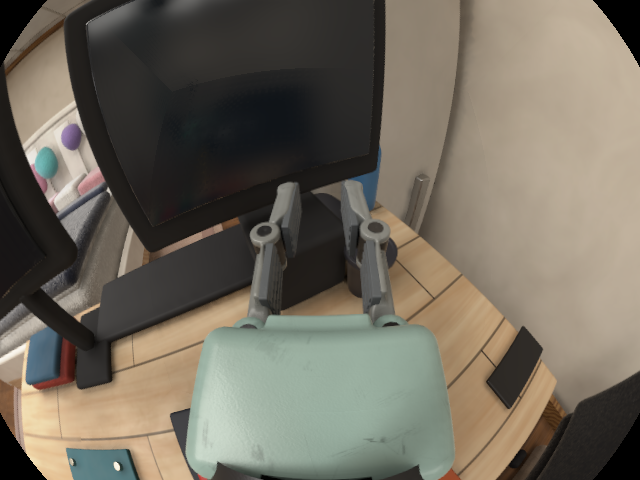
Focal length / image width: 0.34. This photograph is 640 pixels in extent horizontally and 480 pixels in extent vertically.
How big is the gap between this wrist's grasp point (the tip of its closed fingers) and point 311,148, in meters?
0.134

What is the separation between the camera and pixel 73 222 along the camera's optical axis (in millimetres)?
682

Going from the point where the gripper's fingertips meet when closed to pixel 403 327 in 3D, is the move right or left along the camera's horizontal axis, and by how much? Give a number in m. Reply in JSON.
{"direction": "right", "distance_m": 0.023}

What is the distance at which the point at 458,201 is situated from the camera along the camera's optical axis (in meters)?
0.856

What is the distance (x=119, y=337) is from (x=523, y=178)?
120.4cm

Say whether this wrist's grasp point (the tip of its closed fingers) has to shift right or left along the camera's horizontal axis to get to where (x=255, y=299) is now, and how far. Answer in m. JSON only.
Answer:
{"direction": "left", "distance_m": 0.025}

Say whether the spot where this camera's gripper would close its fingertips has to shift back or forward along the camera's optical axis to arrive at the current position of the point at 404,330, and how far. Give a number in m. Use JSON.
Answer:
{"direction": "back", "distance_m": 0.081}

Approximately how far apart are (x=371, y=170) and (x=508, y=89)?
716 mm

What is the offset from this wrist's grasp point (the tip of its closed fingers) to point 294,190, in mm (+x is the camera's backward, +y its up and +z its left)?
(5, 11, 16)

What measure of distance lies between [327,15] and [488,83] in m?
0.775

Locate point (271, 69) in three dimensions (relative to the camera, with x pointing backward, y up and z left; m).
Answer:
(-0.158, 0.159, 0.045)

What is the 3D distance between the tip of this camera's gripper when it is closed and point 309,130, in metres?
0.133

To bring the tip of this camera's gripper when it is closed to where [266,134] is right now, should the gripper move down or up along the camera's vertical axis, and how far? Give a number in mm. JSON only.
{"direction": "up", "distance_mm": 88}

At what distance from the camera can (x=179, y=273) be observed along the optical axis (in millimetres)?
349

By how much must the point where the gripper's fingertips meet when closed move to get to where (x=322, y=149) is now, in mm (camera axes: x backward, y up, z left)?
(-110, 88, -3)

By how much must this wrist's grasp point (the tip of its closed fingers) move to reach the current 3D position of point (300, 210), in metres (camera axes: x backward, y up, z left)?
(-0.012, 0.001, 0.014)

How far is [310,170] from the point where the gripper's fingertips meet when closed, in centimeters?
14.6

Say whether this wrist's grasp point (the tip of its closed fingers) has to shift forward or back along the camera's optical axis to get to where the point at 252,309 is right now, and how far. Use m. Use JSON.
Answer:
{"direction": "back", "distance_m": 0.053}

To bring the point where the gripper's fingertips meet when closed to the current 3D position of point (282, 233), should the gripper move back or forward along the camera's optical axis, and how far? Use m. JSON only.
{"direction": "back", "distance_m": 0.017}

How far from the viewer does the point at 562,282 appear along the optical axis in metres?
0.454
